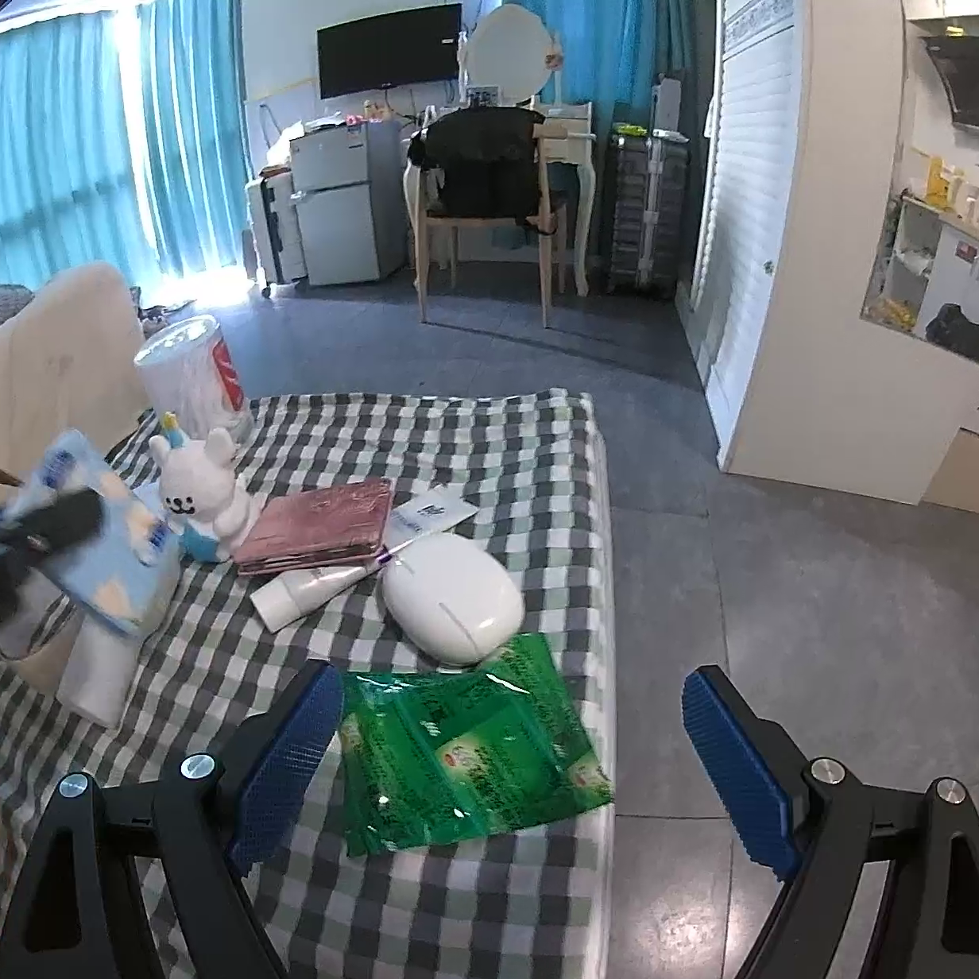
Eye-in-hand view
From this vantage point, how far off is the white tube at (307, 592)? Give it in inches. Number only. 8
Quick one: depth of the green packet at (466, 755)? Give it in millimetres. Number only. 148
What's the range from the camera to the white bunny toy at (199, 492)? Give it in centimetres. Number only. 20
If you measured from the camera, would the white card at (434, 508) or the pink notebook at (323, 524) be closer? pink notebook
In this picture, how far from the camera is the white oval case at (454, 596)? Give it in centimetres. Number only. 18
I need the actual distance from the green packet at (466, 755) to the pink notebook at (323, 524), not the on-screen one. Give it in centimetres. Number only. 12
